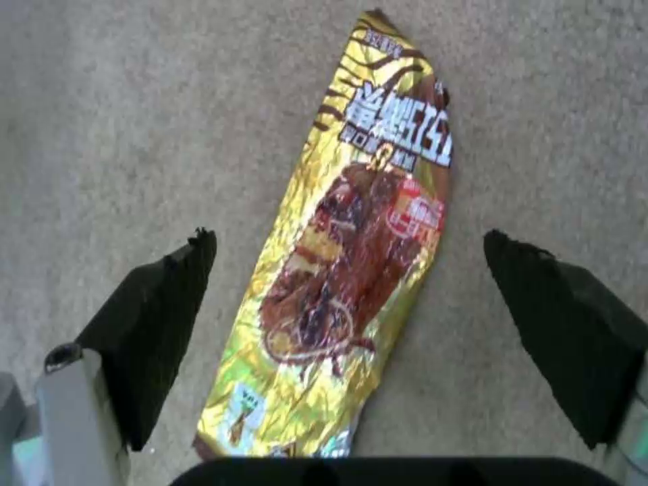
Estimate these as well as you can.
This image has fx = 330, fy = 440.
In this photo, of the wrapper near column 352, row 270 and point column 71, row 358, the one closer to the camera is point column 71, row 358.
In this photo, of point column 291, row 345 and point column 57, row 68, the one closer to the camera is point column 291, row 345.
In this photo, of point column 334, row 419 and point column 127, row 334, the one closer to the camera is point column 127, row 334.
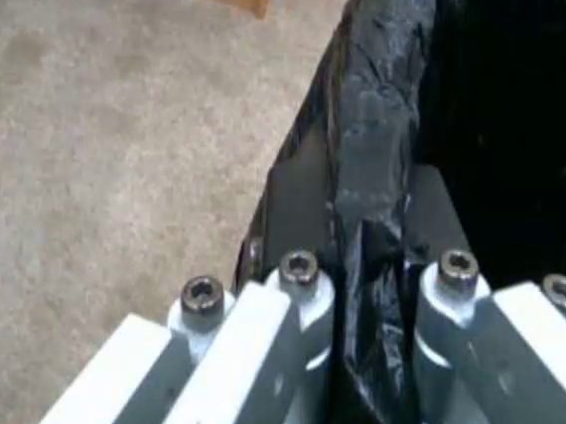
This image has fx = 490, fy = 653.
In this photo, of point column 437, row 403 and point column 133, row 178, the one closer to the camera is point column 437, row 403.
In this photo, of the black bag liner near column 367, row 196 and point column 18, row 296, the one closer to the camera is the black bag liner near column 367, row 196.
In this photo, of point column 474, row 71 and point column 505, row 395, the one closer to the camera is point column 505, row 395.
